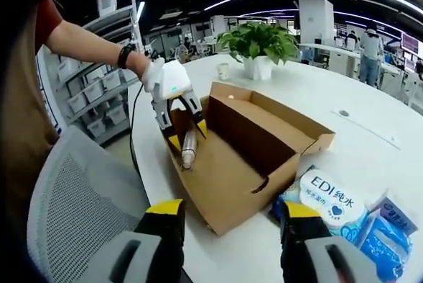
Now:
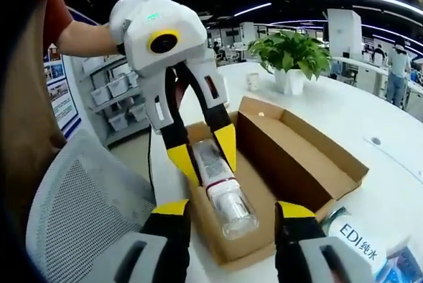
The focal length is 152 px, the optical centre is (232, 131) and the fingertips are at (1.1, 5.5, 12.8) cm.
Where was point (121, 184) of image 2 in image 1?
[112, 177]
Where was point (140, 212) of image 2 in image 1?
[130, 201]
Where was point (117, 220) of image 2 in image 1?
[111, 209]
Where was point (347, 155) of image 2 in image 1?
[312, 122]
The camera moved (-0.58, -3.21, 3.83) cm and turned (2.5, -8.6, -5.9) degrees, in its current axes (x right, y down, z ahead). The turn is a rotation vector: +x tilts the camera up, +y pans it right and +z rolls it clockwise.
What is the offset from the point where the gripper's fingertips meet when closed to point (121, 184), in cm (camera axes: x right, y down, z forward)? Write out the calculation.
In image 1: (112, 177)
Lens distortion: too large to triangulate
Depth ~ 22.4 cm
Right of the camera ~ -21.5 cm
Down from the camera ~ 10.4 cm
From the fingertips = (right, down, depth) - fingertips = (-21.5, 10.4, 22.4) - (1.1, 5.5, 12.8) = (-22.6, 4.9, 9.6) cm
Between the fingers? no
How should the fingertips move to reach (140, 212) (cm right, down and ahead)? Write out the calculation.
In image 1: (130, 201)
Lens distortion: too large to triangulate
Depth ~ 21.8 cm
Right of the camera ~ -17.3 cm
Down from the camera ~ 15.2 cm
From the fingertips = (right, down, depth) - fingertips = (-17.3, 15.2, 21.8) - (1.1, 5.5, 12.8) = (-18.4, 9.7, 9.0) cm
Between the fingers? no
